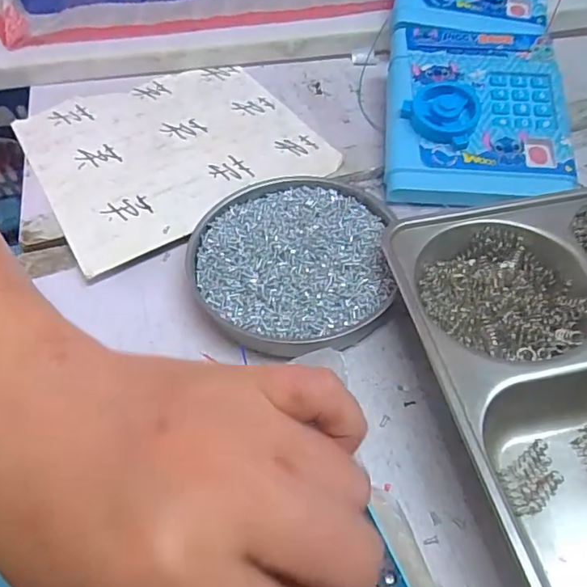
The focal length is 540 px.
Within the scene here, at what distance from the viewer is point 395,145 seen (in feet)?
1.301

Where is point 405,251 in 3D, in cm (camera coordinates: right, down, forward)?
(6.7, -2.5, 32.1)

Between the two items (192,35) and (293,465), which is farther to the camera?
(192,35)

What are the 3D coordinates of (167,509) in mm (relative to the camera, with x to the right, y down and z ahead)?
(-30, 52, 128)

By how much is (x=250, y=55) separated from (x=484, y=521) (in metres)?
0.442

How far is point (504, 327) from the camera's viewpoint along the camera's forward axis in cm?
29.9

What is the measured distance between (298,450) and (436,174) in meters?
0.277

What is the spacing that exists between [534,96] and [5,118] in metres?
1.057

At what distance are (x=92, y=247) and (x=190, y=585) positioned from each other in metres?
0.287

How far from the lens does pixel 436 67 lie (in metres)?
0.421

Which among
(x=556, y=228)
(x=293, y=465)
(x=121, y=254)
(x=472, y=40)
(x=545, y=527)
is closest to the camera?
(x=293, y=465)

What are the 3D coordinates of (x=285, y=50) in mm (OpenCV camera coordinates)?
(-7, -231, 509)

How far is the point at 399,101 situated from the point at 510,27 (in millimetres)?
138

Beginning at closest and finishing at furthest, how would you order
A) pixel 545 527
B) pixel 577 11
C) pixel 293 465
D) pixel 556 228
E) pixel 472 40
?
pixel 293 465 < pixel 545 527 < pixel 556 228 < pixel 472 40 < pixel 577 11

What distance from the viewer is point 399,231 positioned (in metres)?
0.324

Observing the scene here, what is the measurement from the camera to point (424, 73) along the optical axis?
1.374 feet

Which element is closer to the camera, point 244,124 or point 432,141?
point 432,141

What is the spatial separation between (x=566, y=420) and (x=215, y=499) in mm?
214

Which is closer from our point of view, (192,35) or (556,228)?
(556,228)

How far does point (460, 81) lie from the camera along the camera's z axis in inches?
16.19

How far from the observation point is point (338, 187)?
0.374m

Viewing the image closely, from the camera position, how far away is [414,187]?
37.6 centimetres

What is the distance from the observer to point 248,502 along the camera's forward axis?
136 mm
